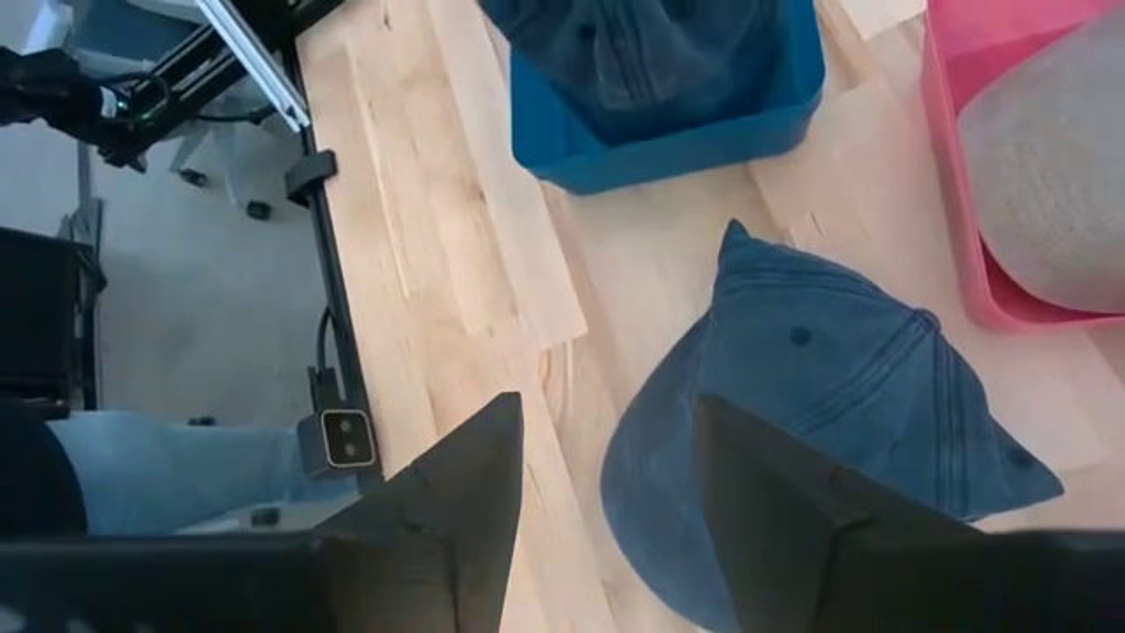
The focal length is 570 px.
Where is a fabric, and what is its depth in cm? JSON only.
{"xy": [1041, 123], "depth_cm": 26.4}
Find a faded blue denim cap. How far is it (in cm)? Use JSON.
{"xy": [811, 349], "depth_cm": 27.6}
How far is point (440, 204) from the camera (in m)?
0.471
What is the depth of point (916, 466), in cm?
25.9
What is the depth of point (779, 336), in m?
0.283
